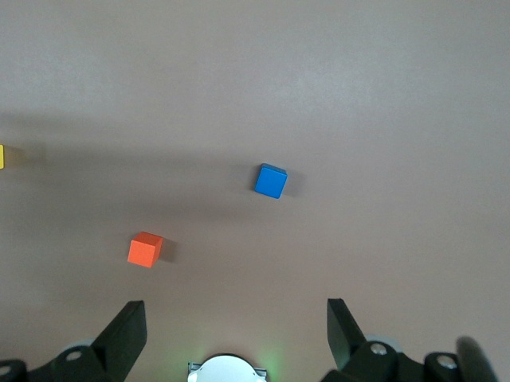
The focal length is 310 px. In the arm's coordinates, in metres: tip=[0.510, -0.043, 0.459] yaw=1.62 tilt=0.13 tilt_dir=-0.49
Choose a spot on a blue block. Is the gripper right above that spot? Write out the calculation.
Blue block: at (272, 181)
Where the gripper would land: (263, 173)
Gap right in the image ≈ 0.016 m
Gap up in the image ≈ -0.014 m
Image right, in the arm's axes = (cos(yaw), sin(yaw)) = (cos(1.62), sin(1.62)) = (-0.049, 0.999)
Image up, in the arm's axes = (-sin(yaw), cos(yaw)) = (-0.999, -0.049)
Move = gap right × image right + gap up × image up = 0.016 × (-0.049, 0.999) + (-0.014) × (-0.999, -0.049) = (0.013, 0.017) m
Target = tip + move = (0.510, -0.043) + (0.013, 0.017) = (0.523, -0.026) m
Distance to move = √(0.013² + 0.017²) = 0.021 m
Lined up (within 0.02 m)? 0.021 ≥ 0.02, so no
